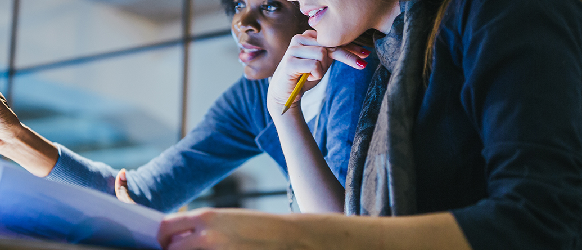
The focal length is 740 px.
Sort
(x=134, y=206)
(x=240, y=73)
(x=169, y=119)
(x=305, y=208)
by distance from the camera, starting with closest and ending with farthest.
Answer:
1. (x=134, y=206)
2. (x=305, y=208)
3. (x=240, y=73)
4. (x=169, y=119)

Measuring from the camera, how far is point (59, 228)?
2.28 feet

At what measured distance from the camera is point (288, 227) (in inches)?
25.6

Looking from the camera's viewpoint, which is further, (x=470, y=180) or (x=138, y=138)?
(x=138, y=138)

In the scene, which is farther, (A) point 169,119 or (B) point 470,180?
(A) point 169,119

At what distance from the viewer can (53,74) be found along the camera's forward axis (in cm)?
1295

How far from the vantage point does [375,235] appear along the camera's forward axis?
655mm

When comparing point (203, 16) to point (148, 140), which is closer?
point (203, 16)

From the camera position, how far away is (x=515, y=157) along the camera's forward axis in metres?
0.70

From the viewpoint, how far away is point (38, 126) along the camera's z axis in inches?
562

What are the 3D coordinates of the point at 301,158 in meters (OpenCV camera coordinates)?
(0.02, 0.06, 1.28)

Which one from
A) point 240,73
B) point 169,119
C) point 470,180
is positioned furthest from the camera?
point 169,119

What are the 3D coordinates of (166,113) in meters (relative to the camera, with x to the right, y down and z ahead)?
(-2.22, -0.21, 12.98)

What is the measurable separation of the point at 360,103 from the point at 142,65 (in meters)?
11.1

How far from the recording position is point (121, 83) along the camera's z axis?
13.0 m

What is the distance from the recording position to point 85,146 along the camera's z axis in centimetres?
1450

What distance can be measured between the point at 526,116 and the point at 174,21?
9.50 m

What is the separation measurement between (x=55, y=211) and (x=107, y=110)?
13.2 meters

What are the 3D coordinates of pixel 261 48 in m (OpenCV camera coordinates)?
(-0.07, -0.18, 1.73)

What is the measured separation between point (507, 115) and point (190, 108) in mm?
7178

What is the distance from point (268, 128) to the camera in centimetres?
147

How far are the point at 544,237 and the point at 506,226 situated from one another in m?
0.04

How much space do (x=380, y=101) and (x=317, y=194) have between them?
1.01 ft
